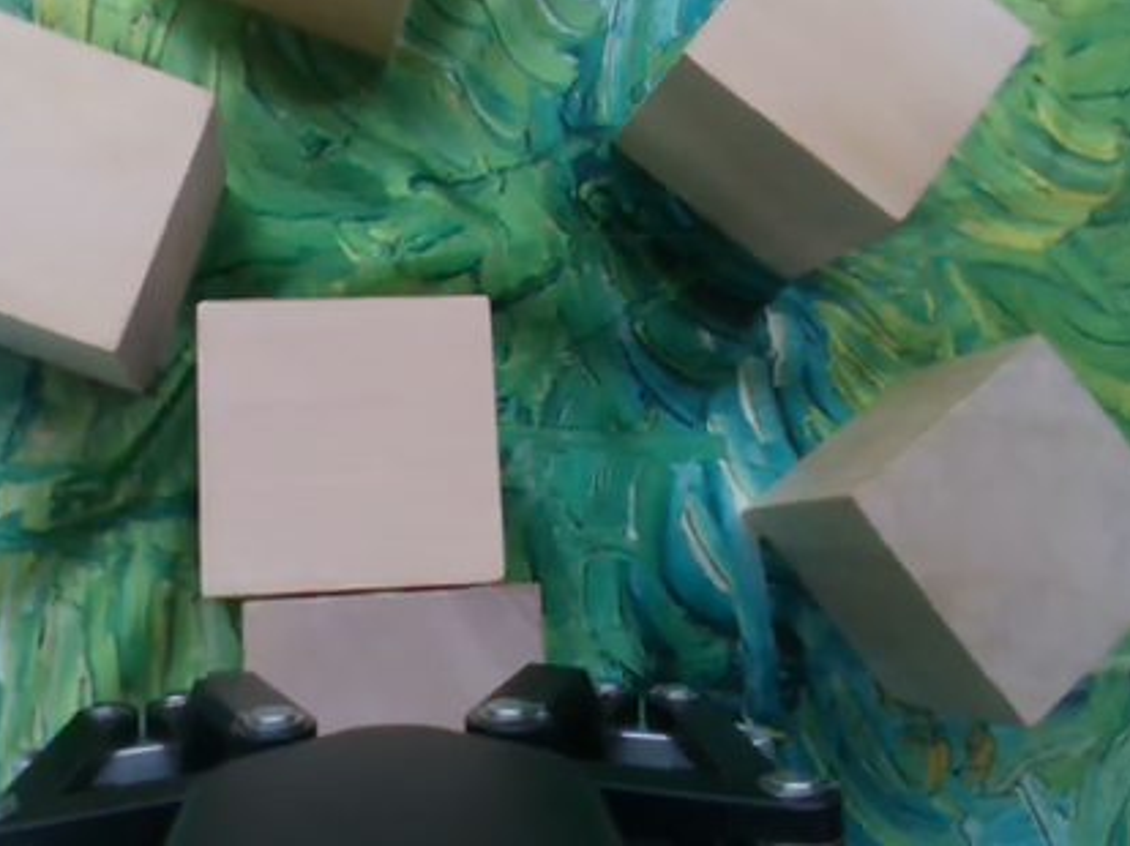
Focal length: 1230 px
Query: the block at (978, 528) broader than 20 centimetres
(yes/no)
Result: no
Query: How far from the camera would you say the block at (978, 528) is (centimetres)? Just the number.
Result: 25.6
